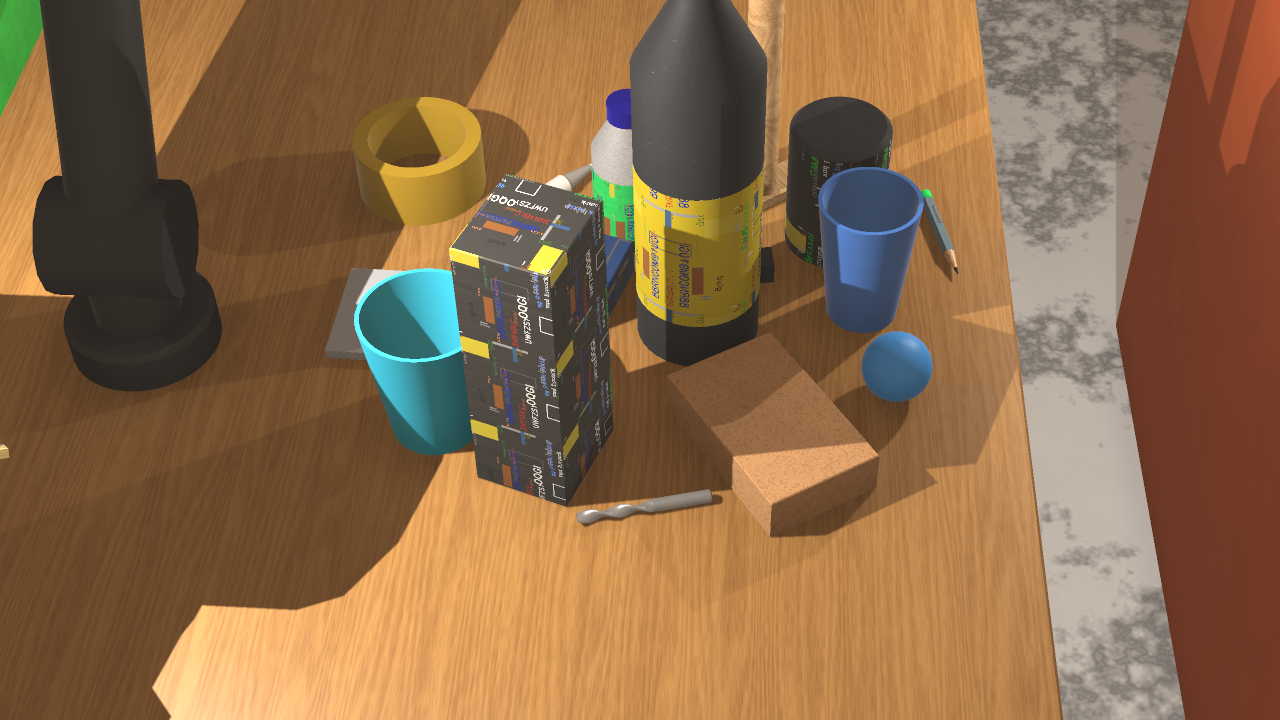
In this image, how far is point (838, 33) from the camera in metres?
1.596

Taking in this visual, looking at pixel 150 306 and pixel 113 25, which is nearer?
pixel 113 25

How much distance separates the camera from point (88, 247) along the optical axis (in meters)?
1.236

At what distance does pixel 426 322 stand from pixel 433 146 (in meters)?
0.264

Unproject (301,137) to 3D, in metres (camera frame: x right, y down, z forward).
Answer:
(-0.276, -0.181, 1.510)

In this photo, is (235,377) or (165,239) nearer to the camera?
(165,239)

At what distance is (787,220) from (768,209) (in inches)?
2.06

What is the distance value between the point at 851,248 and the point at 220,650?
19.50 inches

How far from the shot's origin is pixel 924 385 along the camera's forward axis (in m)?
1.269

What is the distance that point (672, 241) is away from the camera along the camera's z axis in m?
1.238

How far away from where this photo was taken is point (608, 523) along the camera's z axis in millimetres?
1219

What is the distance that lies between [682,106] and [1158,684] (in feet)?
3.272

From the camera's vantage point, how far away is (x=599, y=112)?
1.525 meters

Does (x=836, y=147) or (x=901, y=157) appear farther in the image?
(x=901, y=157)

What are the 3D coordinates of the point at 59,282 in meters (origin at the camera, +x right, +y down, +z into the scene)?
(-0.393, -0.052, 1.255)

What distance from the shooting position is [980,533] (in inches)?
47.52

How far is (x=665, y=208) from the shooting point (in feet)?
4.004
